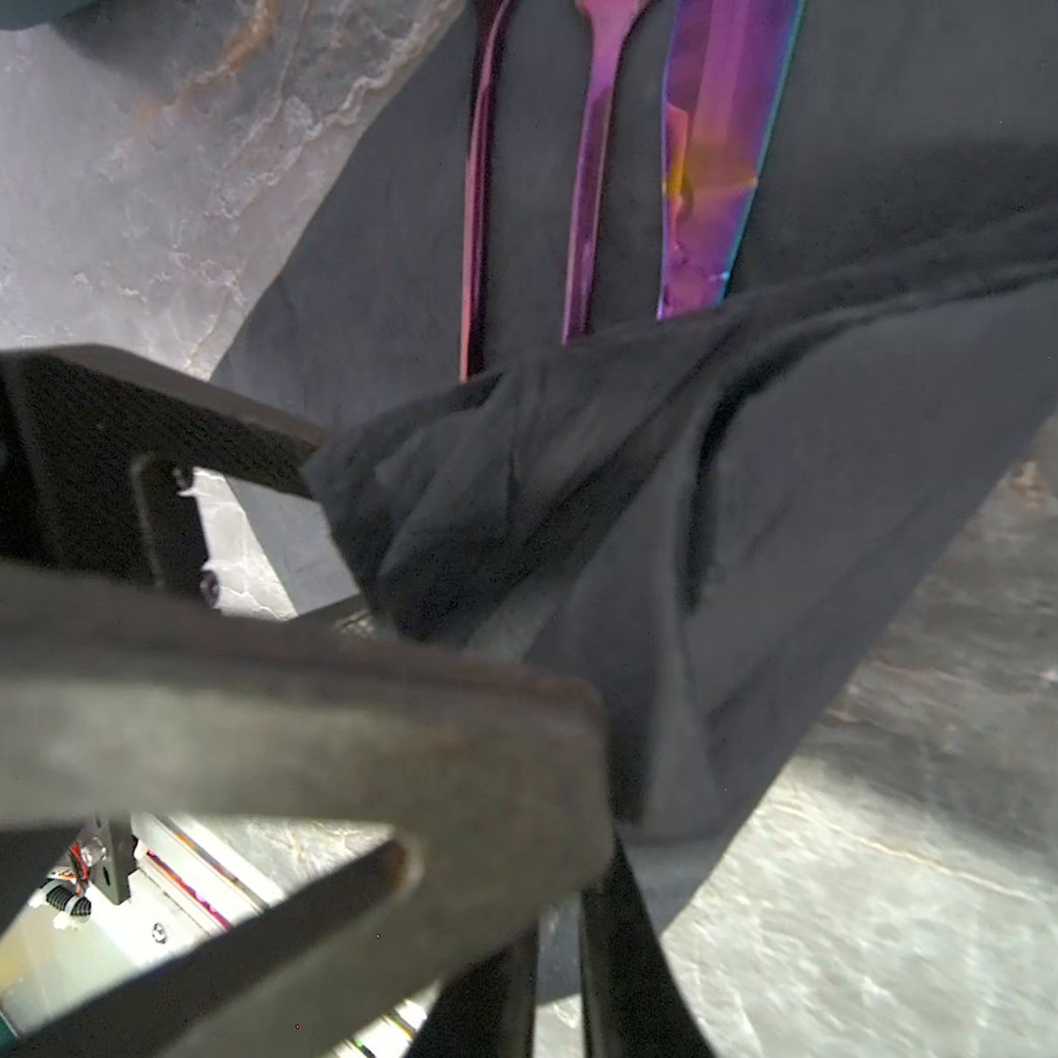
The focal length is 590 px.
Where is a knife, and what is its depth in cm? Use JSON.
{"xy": [733, 38], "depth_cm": 9.1}
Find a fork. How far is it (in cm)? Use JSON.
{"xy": [597, 112], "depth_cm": 10.3}
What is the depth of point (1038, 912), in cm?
9.7
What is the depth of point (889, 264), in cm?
8.5
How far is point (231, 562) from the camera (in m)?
0.20
